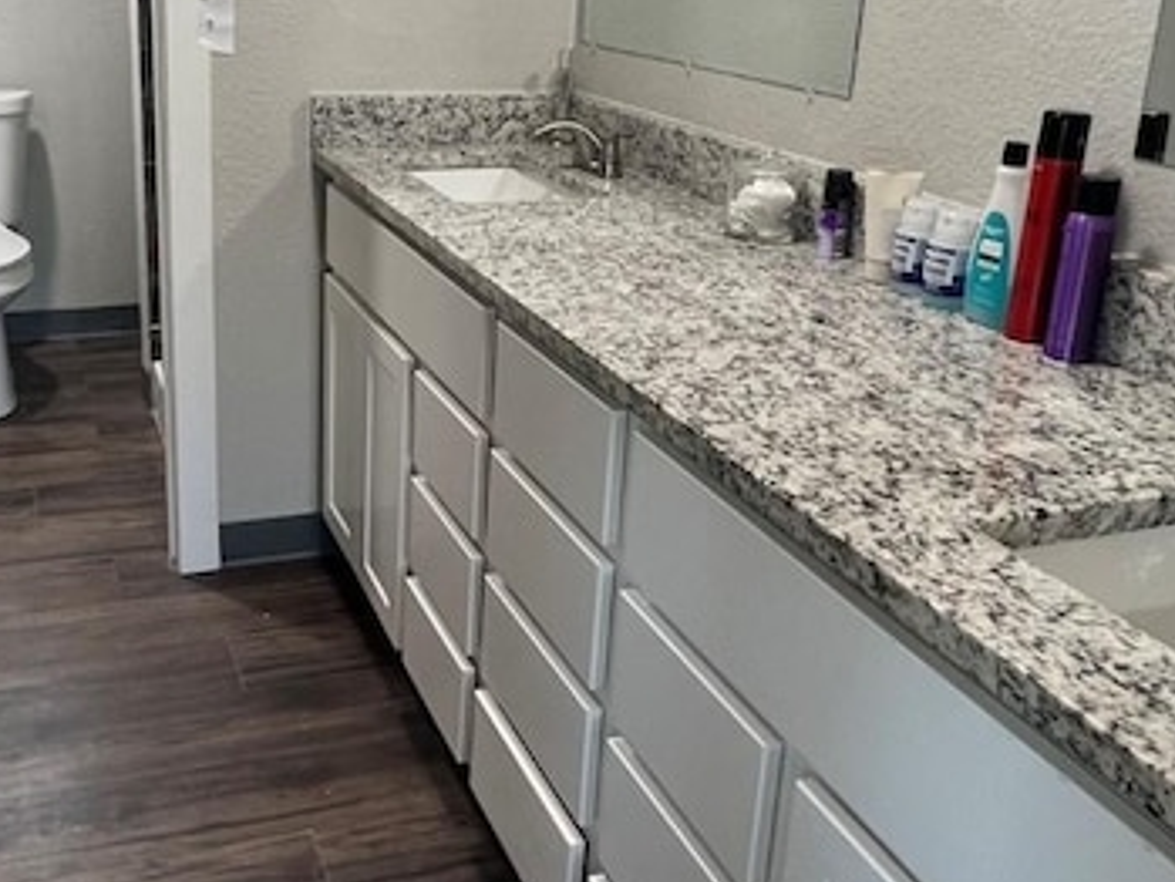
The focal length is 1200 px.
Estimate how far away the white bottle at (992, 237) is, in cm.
150.0
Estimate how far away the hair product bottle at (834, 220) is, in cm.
178.1
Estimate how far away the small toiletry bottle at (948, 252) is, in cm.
159.2
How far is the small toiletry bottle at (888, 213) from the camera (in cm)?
171.2
